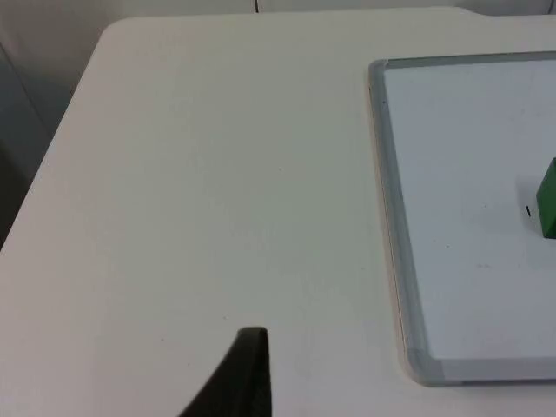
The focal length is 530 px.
the white table near (201, 174) depth (from camera) = 53.4 cm
camera-to-point at (366, 221) distance = 48.4 cm
camera depth of the point at (60, 336) = 42.6 cm
